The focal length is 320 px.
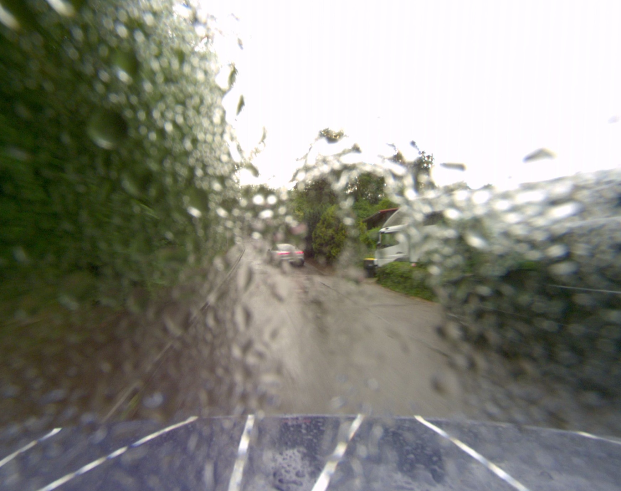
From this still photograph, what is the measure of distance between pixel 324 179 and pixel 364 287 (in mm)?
53656

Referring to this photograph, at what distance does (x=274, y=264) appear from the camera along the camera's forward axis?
22030mm

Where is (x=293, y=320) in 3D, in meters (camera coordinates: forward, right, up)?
(8.23, -0.52, -1.89)

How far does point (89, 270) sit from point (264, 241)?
64560 millimetres

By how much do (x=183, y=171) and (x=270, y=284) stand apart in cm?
964

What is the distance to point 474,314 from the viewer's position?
527 cm

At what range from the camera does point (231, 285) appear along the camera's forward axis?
13.2 meters

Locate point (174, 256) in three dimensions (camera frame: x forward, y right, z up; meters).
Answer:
(12.03, -5.42, -0.43)

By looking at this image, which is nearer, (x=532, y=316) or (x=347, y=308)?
(x=532, y=316)

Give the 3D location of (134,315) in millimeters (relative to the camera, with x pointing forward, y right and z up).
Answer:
(6696, -4001, -1573)

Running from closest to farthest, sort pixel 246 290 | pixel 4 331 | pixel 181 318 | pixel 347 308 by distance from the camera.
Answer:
pixel 4 331 → pixel 181 318 → pixel 347 308 → pixel 246 290

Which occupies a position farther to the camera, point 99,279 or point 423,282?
point 423,282

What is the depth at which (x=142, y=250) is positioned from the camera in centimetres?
691

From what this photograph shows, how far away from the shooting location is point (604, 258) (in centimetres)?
376

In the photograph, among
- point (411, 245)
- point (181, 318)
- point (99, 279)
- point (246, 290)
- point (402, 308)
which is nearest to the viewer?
point (99, 279)

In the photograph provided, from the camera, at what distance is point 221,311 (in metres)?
8.12

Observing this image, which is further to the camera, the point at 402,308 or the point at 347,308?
the point at 402,308

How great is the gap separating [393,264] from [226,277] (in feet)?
24.6

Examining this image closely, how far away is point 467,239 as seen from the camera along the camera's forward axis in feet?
32.3

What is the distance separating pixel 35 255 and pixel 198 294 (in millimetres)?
6084

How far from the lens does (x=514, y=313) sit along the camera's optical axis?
15.3 ft

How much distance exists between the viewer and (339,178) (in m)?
67.8

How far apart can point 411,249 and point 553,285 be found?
10.3m
